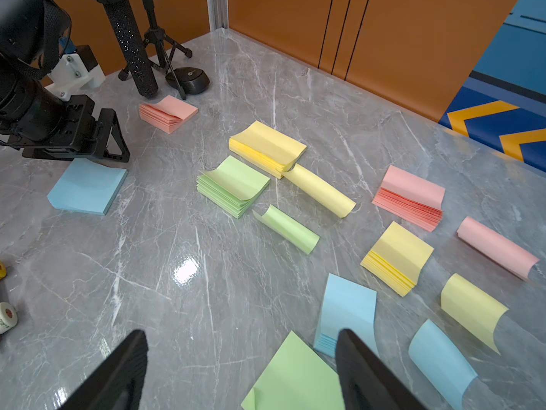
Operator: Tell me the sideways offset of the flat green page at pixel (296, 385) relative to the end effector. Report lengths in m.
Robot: 0.047 m right, approximately.
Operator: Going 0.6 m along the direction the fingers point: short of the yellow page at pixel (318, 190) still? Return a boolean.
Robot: false
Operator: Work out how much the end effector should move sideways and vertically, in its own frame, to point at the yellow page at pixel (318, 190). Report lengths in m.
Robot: You'd move 0.104 m right and 0.068 m down.
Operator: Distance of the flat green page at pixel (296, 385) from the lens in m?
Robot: 0.232 m, roughly.
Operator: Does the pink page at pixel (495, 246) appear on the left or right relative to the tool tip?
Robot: The pink page at pixel (495, 246)? right.
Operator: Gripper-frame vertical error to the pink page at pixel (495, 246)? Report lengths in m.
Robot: You'd move 0.099 m down.
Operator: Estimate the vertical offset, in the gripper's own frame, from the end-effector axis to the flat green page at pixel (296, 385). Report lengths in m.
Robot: You'd move 0.158 m down.
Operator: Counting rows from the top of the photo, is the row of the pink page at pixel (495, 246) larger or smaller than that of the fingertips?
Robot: The row number is smaller for the pink page at pixel (495, 246).
